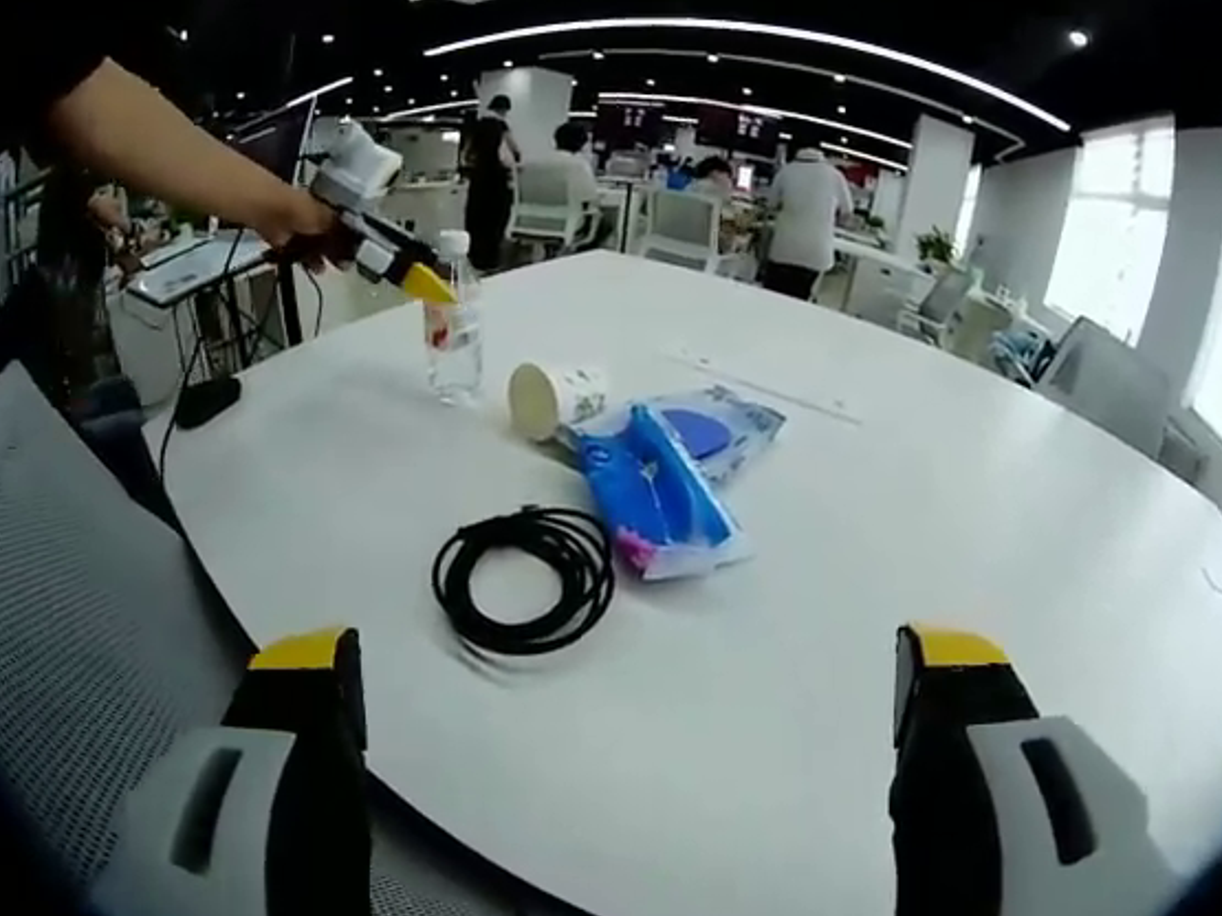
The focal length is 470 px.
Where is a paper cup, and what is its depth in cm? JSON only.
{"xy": [551, 397], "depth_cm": 39.9}
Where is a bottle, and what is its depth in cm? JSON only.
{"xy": [452, 322], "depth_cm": 42.0}
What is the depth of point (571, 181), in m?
2.74
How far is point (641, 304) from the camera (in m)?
0.85
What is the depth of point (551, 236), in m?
2.91
